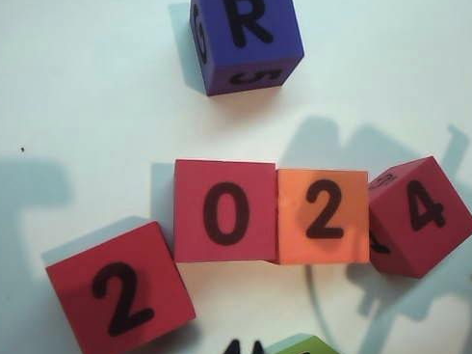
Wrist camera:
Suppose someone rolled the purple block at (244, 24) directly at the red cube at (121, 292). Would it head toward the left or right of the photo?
left

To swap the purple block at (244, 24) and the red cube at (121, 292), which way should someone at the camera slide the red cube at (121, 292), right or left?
right

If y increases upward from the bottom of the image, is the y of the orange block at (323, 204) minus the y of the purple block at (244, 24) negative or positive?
negative

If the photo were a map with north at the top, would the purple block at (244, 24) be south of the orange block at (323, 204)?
no

